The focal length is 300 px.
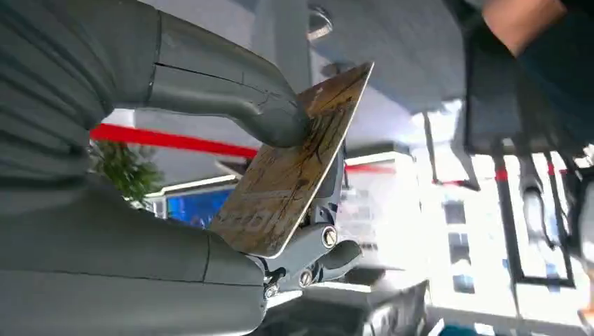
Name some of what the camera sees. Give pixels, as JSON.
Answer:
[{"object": "worn brown-gold card", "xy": [294, 169]}]

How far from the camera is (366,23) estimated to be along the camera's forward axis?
1.924 metres

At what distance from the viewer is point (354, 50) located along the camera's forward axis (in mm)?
2224

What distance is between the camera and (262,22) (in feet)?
4.109

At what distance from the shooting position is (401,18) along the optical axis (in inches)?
74.34

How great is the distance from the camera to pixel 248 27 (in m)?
1.875
